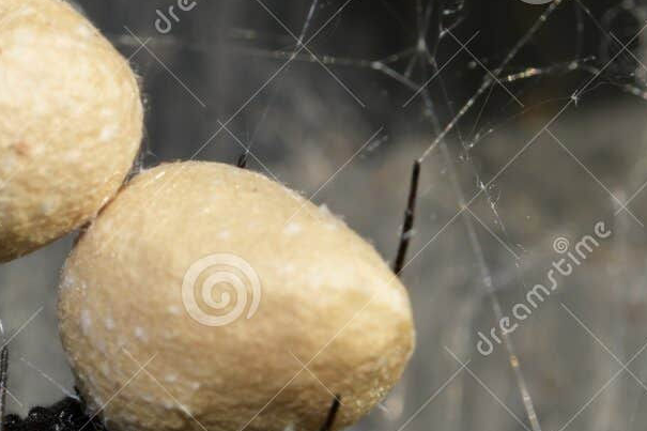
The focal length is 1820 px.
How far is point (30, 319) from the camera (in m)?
0.126
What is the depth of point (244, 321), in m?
0.071
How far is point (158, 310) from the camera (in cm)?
7.1
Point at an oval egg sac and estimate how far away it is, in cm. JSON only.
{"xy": [229, 316], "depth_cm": 7.1}
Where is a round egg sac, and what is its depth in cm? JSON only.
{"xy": [4, 119], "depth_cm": 7.2}
